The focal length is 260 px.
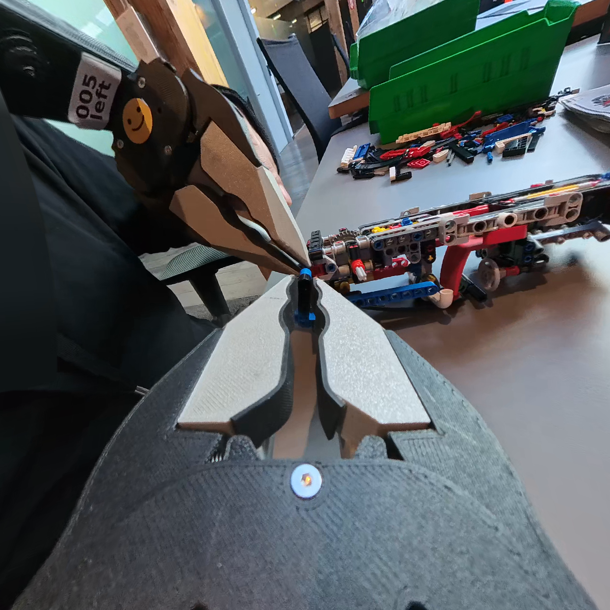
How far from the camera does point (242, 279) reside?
5.841 feet

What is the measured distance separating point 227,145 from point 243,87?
4951mm

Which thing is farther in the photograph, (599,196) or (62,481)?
(62,481)

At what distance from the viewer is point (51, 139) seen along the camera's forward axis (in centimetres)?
27.8

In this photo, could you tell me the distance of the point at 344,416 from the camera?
0.225 ft

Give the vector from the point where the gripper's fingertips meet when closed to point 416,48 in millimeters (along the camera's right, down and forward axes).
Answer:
(281, -630, 490)

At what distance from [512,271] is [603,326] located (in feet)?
0.188

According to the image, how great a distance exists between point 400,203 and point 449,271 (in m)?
0.207

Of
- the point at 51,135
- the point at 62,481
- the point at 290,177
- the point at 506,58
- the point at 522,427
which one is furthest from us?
the point at 290,177

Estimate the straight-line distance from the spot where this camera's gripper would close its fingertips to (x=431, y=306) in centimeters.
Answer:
12.1

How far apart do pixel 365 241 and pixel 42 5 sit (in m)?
3.841

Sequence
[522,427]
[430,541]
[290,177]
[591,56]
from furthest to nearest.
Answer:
[290,177]
[591,56]
[522,427]
[430,541]

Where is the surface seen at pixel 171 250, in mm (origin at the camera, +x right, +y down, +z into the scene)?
(-1356, -549, 2592)

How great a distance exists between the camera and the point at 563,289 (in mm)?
182

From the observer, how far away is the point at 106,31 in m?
2.388

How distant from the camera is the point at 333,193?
0.456 meters

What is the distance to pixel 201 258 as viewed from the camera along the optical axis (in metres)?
0.477

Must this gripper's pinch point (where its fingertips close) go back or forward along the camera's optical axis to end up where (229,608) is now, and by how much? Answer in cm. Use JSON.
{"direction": "back", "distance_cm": 11.6}

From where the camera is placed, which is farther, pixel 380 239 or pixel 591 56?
pixel 591 56

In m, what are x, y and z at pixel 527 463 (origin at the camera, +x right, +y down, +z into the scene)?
(0.109, 0.078, 0.126)

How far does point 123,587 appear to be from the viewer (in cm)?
3.8

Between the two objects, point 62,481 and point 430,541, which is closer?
point 430,541

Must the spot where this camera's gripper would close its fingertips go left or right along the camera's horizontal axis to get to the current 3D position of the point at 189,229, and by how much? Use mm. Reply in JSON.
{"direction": "left", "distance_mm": 77}

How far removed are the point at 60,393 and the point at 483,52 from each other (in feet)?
2.227

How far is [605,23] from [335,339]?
2.831ft

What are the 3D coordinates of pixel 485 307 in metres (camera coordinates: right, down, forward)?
(0.137, 0.002, 0.194)

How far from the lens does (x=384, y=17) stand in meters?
0.623
